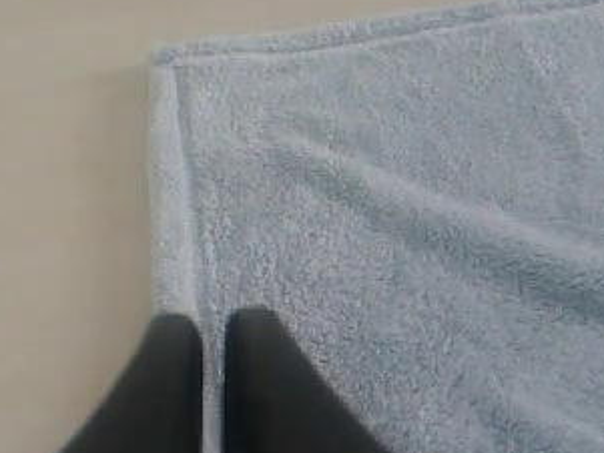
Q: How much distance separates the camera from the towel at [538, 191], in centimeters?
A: about 41.5 centimeters
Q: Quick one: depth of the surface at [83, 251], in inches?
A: about 16.3 inches
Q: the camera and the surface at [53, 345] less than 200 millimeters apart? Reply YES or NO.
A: NO
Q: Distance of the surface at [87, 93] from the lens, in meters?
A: about 0.512 meters
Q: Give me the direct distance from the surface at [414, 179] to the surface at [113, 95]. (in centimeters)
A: about 17.4 centimeters
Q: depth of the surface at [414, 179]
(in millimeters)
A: about 429 millimeters
